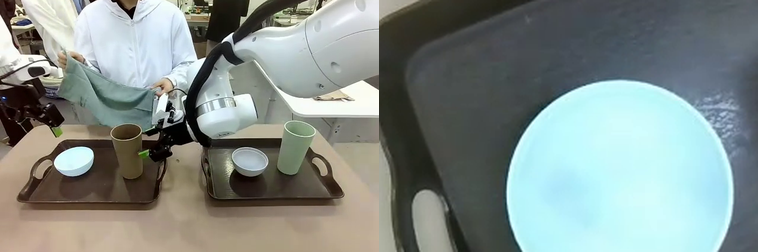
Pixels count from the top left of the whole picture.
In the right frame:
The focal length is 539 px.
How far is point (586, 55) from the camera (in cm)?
31.2
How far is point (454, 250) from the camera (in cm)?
32.3
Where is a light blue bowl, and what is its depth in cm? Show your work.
Location: (619, 193)
Edges: (505, 194), (733, 194)
Span in pixels = 733 - 505 = 228 px
True span ~ 12.9 cm
Depth = focal length * true span / span in pixels = 539 * 12.9 / 228 = 30.5 cm
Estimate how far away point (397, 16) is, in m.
0.30
